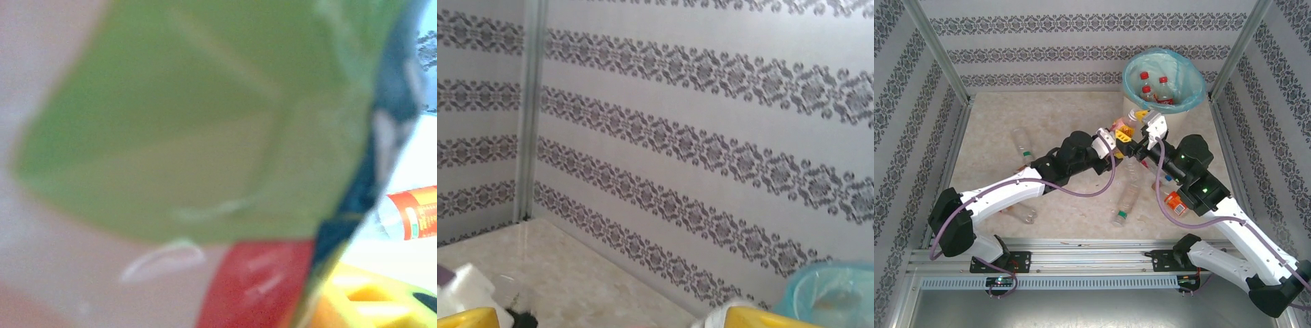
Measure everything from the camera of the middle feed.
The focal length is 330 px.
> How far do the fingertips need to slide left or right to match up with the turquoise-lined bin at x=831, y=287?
9.4 in to the right
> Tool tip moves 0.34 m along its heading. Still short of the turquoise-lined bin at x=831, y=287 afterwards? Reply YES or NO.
NO
